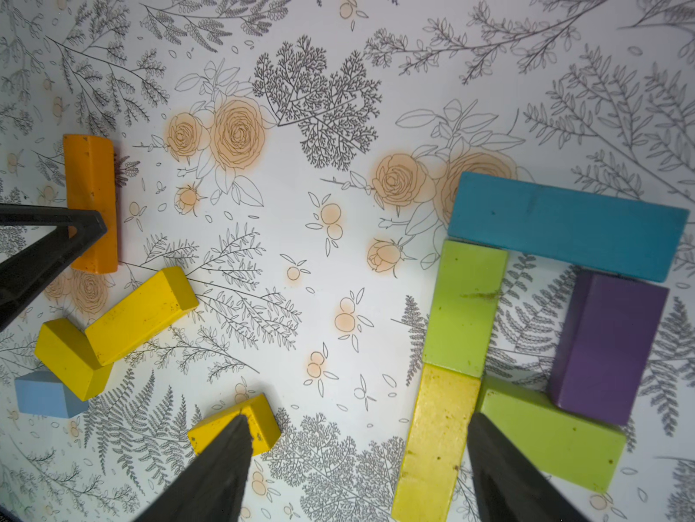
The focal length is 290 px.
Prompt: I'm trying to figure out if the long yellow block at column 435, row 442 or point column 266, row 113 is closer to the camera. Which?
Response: long yellow block at column 435, row 442

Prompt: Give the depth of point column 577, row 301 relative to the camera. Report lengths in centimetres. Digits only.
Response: 13

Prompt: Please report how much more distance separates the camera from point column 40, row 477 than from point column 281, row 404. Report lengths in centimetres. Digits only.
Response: 8

